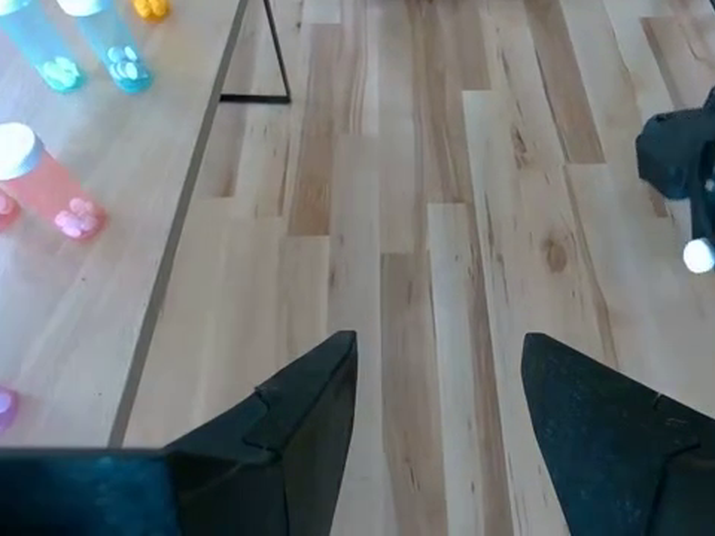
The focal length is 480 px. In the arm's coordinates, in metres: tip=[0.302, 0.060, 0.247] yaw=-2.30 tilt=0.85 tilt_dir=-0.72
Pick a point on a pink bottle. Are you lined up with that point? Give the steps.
Pink bottle: at (9, 157)
Going straight down, the gripper lands at: (426, 478)
Offset right in the image ≈ -0.182 m
Offset up in the image ≈ 0.107 m
Image right, in the arm's axes = (cos(yaw), sin(yaw)) = (cos(-2.30), sin(-2.30)) = (-0.666, -0.746)
Image up, in the arm's axes = (-sin(yaw), cos(yaw)) = (0.746, -0.666)
Move = offset right × image right + offset up × image up = -0.182 × (-0.666, -0.746) + 0.107 × (0.746, -0.666) = (0.201, 0.065) m
New position = tip + move = (0.302, 0.060) + (0.201, 0.065) = (0.503, 0.125) m
Distance to move = √(0.201² + 0.065²) = 0.211 m
Lined up (within 0.02 m)? 0.211 ≥ 0.02, so no
